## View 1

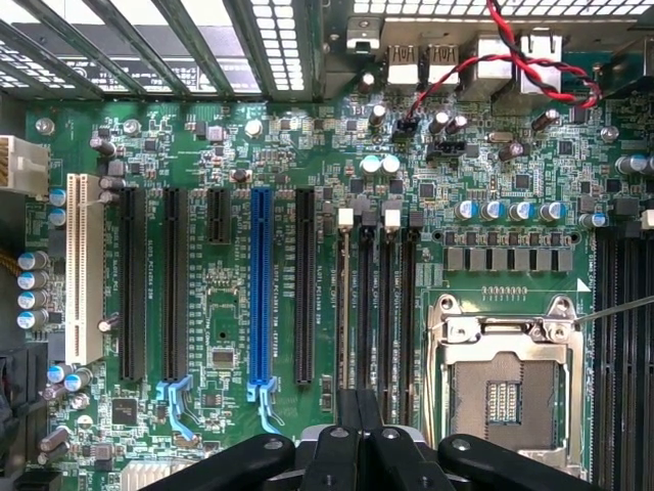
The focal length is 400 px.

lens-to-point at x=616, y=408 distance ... 8 inches
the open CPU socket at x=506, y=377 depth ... 8 inches
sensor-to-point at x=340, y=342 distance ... 8 inches
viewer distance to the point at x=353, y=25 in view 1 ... 6 inches
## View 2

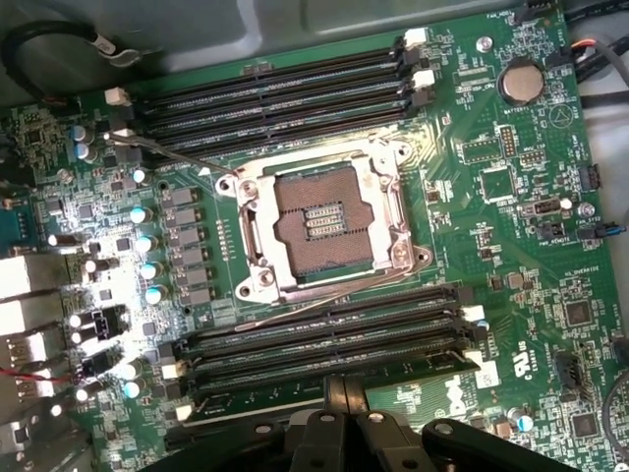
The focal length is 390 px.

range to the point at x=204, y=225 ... 8 inches
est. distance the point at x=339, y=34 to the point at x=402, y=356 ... 7 inches
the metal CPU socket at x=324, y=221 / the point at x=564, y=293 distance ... 5 inches
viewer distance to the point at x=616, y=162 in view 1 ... 8 inches
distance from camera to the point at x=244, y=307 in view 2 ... 8 inches
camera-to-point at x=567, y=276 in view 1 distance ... 8 inches
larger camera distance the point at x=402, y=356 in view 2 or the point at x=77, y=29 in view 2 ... the point at x=402, y=356 in view 2
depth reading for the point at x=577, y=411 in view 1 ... 8 inches
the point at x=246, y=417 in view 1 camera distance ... 8 inches
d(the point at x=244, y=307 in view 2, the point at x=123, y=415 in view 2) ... 3 inches
